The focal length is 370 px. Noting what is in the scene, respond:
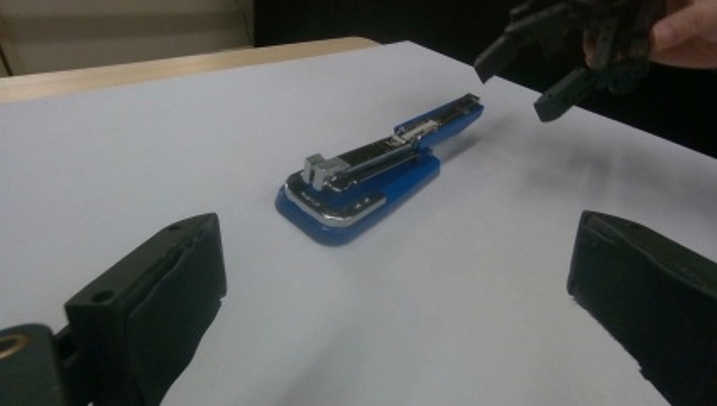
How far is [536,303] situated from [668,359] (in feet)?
0.491

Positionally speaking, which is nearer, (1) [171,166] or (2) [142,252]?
(2) [142,252]

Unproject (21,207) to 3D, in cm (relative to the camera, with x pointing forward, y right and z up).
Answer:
(19.3, -17.9, -0.2)

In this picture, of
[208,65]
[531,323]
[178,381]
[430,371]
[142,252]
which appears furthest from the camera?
[208,65]

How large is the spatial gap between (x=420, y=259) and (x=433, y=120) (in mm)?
129

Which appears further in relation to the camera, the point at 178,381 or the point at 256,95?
the point at 256,95

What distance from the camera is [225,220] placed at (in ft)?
0.702

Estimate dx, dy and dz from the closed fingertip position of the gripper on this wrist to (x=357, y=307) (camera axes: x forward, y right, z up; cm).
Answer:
(7.1, -1.0, -4.5)

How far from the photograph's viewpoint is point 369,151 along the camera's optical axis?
0.802 ft

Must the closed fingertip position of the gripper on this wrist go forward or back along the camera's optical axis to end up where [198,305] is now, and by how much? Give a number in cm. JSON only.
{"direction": "back", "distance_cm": 3.5}

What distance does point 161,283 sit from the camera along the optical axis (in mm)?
66

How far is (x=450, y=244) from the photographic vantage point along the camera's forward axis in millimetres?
234

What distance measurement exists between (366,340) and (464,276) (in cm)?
7.6

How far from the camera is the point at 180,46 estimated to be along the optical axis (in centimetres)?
143.8

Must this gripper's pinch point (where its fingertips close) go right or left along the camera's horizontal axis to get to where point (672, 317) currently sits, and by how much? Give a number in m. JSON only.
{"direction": "right", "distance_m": 0.047}

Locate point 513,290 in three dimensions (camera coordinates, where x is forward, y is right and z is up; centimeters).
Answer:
(21.3, 9.0, -5.0)

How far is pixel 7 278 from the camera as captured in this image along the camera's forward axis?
0.532 ft

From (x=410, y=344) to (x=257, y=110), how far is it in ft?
0.785

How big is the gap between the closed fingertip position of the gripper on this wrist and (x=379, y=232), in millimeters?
117

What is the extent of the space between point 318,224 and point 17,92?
0.978 ft

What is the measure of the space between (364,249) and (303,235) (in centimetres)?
3.7

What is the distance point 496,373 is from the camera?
0.557 ft

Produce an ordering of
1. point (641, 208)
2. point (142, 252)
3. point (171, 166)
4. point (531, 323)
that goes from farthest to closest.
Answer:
point (641, 208), point (171, 166), point (531, 323), point (142, 252)

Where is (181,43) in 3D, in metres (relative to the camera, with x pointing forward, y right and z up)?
(1.434, -0.696, 0.630)

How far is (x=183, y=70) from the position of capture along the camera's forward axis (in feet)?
1.261

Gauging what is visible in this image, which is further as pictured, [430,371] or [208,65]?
[208,65]

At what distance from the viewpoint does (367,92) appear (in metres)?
0.399
